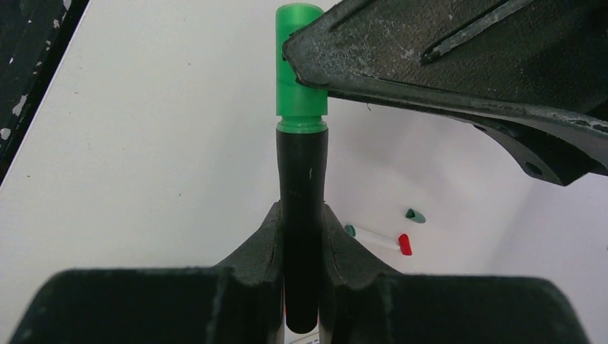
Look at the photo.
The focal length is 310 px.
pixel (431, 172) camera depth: 14.4 in
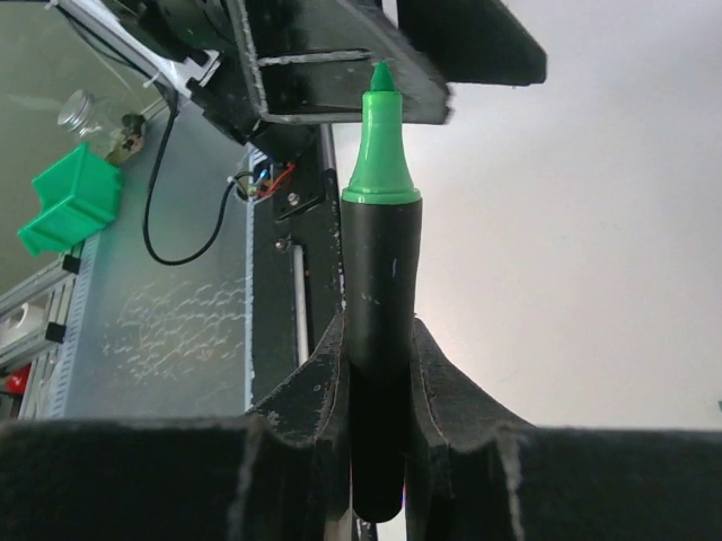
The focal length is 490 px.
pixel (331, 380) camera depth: 3.7 in
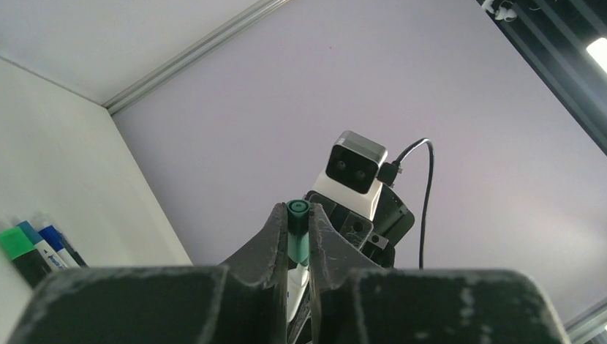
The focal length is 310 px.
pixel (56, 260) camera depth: 14.8 in
